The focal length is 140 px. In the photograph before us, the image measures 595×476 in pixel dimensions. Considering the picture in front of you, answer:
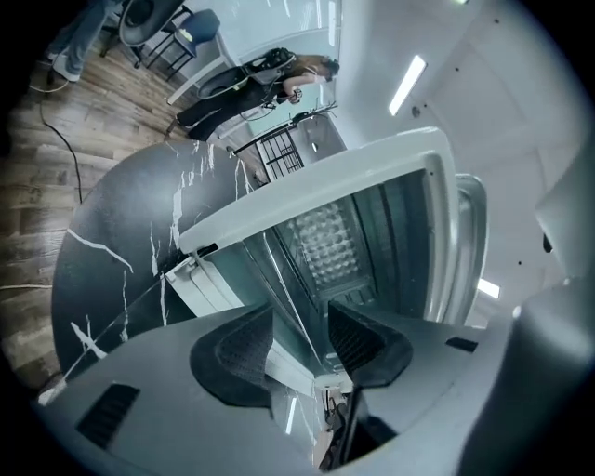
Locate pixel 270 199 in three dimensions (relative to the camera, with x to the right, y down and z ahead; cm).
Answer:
(-2.0, -2.4, 9.0)

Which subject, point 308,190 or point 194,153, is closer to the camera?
point 308,190

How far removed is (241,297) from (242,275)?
28mm

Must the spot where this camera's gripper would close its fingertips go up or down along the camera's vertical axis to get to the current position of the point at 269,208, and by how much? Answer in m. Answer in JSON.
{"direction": "up", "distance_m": 0.072}

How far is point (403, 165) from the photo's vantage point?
3.01 inches

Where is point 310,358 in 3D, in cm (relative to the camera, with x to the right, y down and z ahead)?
(2.2, 25.2, 23.3)

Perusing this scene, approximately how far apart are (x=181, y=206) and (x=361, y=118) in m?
4.120

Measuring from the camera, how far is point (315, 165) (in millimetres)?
81

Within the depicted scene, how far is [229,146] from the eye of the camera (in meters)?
1.782

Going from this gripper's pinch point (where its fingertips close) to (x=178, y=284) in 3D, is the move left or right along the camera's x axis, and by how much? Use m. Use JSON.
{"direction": "left", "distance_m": 0.105}

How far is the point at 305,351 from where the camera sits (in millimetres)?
229

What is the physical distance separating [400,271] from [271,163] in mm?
3726

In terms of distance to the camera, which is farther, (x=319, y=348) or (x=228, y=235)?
(x=319, y=348)

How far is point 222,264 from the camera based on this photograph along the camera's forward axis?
0.458 feet

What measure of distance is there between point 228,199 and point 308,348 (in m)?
0.341

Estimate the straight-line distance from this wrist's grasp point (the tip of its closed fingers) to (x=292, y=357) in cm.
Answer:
16.0

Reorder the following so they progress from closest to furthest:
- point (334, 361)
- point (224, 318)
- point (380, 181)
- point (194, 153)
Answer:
1. point (224, 318)
2. point (380, 181)
3. point (194, 153)
4. point (334, 361)

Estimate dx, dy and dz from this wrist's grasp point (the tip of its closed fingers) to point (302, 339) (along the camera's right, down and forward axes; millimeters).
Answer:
(-4, 153, 130)

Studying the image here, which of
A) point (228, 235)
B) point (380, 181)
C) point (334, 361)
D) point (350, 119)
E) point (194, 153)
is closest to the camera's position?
point (380, 181)

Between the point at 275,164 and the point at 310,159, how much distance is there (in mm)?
1014

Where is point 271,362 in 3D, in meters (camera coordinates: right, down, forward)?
(-0.036, 0.162, 0.141)

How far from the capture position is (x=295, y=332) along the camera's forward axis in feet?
0.750

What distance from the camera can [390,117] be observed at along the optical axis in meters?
2.349

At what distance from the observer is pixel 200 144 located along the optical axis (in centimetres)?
20.5

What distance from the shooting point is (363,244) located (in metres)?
0.319

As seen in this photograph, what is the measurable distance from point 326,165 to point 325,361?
34.8 centimetres
